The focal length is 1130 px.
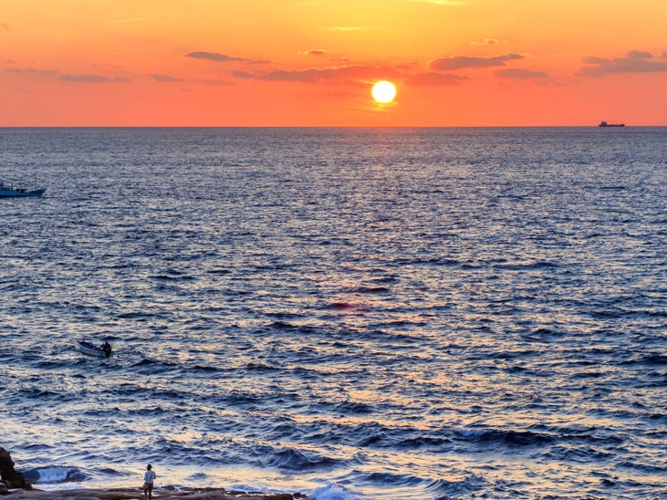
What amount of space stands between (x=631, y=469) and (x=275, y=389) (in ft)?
75.6

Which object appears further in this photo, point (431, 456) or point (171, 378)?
point (171, 378)

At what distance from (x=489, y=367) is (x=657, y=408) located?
13.3 meters

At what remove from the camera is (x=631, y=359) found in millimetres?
71052

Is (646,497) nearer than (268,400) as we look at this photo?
Yes

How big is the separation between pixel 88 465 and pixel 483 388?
937 inches

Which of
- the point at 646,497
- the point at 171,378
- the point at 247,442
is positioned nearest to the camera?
the point at 646,497

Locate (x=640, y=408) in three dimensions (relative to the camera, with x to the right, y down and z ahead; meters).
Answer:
(16.28, 8.41, 59.66)

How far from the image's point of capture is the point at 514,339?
7856 centimetres

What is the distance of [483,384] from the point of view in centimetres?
6631

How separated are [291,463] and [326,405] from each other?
999 cm

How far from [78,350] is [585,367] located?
3316 centimetres

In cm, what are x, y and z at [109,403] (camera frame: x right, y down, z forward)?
(-1243, 855, 6368)

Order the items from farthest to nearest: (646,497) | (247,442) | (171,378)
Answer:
(171,378), (247,442), (646,497)

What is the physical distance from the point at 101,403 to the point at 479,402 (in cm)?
2098

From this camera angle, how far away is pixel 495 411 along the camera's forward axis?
197ft

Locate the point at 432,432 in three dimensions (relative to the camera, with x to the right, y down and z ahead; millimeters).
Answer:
(4969, 9133, 56855)

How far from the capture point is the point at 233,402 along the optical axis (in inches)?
2483

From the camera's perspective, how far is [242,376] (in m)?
69.5

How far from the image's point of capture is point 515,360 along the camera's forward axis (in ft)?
236

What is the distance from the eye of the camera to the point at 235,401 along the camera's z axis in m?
63.2

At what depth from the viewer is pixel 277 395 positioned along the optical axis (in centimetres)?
6467
